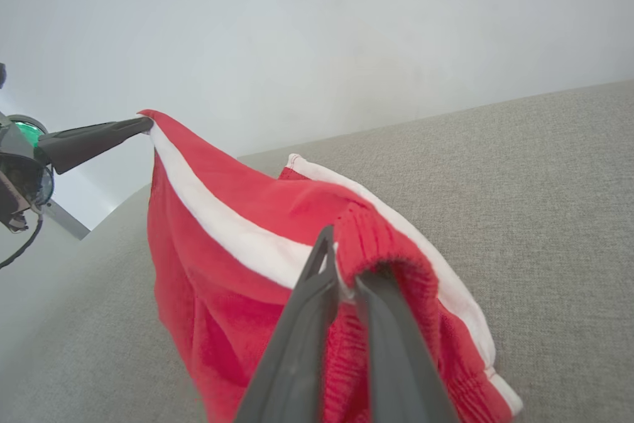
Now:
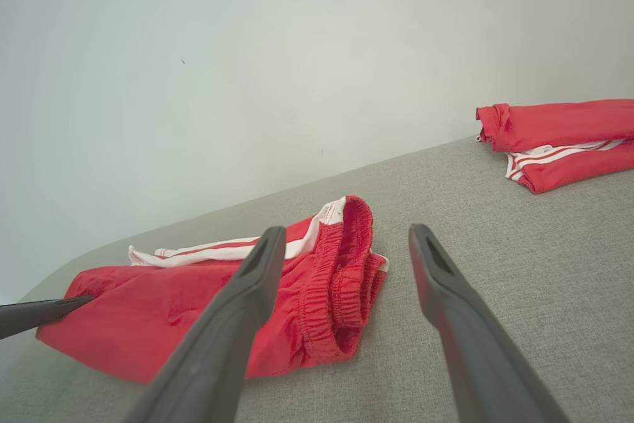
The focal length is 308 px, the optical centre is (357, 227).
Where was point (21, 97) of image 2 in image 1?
[93, 8]
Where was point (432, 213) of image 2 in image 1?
[607, 244]
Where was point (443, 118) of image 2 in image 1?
[615, 35]
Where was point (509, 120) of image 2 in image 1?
out of view
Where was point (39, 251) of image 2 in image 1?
[135, 169]
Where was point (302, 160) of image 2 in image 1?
[392, 90]
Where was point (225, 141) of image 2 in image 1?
[300, 62]
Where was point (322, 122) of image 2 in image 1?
[424, 37]
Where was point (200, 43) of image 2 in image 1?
out of view
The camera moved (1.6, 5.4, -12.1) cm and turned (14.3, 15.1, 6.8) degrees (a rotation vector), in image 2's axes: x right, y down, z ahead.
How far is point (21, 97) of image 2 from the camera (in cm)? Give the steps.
In image 1: (93, 8)
Lens distortion: too large to triangulate
Depth by eye ~ 61.1 cm
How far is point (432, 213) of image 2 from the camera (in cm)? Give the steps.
In image 1: (607, 244)
Lens distortion: small
Without the rotation = (607, 244) rotated by (-14.3, -15.1, -6.8) degrees = (504, 293)
Disparity in y = 293 - 213 = 80 px
Pixels from centre = 293 - 227 = 66 px
Depth = (focal length * move down - pixels from centre * move ahead) / disparity = (308 * 5.4 - 66 * (-12.1)) / 80 = (1663.2 - (-798.6)) / 80 = 2461.8 / 80 = 30.8 cm
